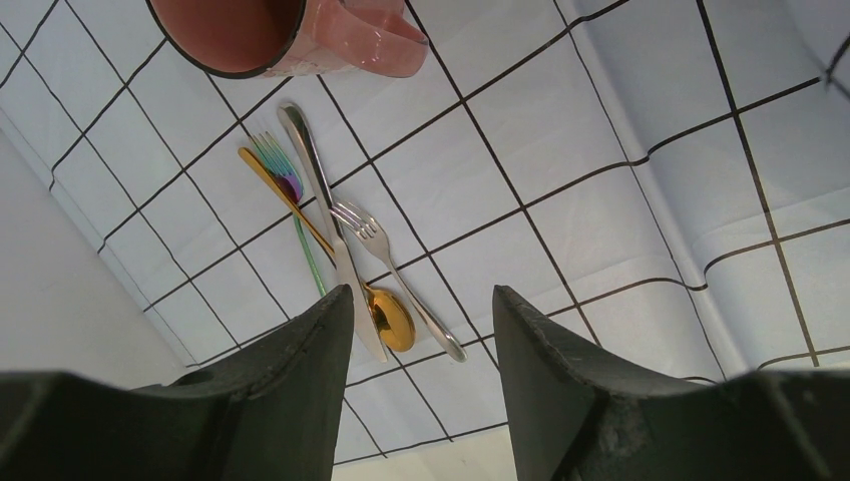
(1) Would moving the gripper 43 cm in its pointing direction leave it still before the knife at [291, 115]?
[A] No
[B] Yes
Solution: A
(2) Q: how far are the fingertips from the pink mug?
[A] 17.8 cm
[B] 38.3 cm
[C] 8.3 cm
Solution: A
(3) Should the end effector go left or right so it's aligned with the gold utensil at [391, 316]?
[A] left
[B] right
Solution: A
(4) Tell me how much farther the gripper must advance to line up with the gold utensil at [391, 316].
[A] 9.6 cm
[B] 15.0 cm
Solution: A
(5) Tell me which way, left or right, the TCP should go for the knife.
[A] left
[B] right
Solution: A
